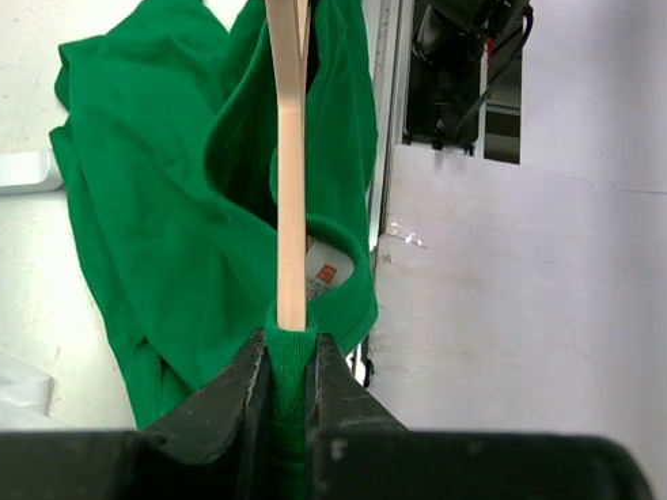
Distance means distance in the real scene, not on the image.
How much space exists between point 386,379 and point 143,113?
0.980 ft

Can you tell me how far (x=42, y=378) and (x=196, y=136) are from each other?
232 mm

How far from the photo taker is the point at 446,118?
20.29 inches

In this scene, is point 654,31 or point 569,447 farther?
point 654,31

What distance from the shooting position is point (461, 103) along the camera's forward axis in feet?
1.709

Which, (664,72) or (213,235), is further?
(664,72)

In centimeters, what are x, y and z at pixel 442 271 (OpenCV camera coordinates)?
(9.6, 1.9, 47.5)

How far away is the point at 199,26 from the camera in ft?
1.627

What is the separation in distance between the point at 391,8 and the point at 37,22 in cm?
34.7

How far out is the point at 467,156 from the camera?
0.514m

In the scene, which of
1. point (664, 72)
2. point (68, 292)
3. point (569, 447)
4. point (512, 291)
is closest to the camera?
point (569, 447)

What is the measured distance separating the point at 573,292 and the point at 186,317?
0.339m

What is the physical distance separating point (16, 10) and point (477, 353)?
0.539m

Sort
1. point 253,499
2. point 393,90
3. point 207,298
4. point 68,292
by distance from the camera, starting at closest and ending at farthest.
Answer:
1. point 253,499
2. point 207,298
3. point 68,292
4. point 393,90

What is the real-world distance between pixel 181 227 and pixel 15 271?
154 mm

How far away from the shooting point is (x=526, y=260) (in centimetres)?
48.9

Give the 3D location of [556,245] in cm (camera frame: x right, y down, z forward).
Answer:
(20.5, -0.4, 49.7)

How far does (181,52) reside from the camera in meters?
0.467

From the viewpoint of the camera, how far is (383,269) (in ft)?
1.541

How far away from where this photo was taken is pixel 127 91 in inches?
17.67

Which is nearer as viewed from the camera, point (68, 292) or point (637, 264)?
point (68, 292)

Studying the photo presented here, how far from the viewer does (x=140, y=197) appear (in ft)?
1.383

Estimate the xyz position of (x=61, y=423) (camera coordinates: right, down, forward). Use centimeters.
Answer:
(-21.6, 13.7, 40.7)
